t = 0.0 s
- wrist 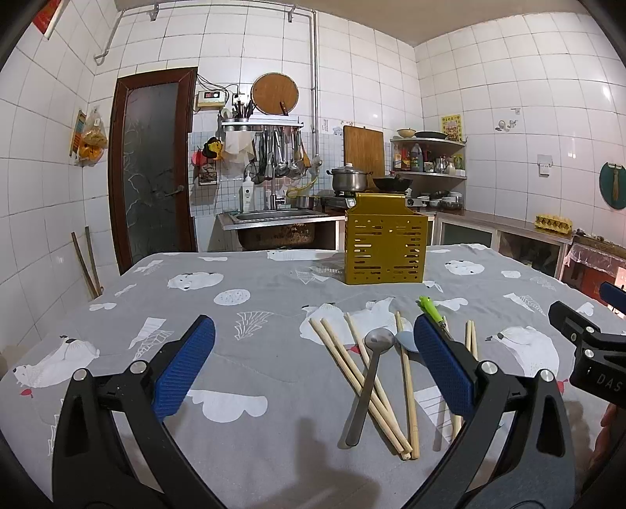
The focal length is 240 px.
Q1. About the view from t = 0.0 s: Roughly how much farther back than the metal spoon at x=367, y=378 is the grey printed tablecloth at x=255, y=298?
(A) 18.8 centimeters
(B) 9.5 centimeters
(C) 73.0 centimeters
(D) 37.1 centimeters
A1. A

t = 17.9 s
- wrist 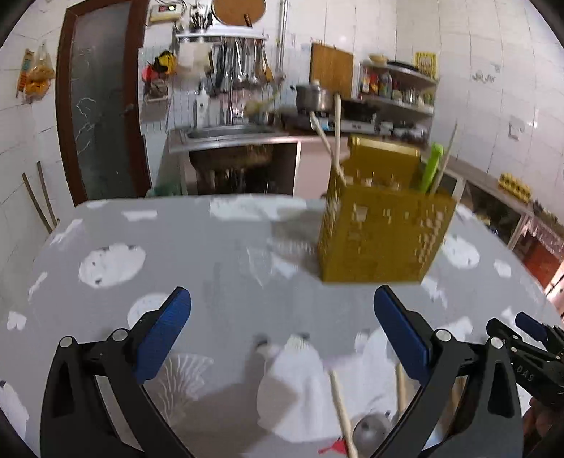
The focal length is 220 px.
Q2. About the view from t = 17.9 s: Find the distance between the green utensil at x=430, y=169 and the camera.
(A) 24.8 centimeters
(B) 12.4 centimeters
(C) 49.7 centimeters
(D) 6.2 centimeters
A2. A

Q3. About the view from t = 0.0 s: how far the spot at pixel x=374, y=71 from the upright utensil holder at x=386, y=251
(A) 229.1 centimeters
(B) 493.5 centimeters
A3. A

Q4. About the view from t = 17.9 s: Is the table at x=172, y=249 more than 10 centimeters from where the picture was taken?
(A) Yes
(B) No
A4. A

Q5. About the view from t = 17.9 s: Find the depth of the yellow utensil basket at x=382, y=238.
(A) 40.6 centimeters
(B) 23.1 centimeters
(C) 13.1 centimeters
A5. B

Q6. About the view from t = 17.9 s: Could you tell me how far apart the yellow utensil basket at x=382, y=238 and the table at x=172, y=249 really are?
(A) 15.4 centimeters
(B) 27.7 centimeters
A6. B

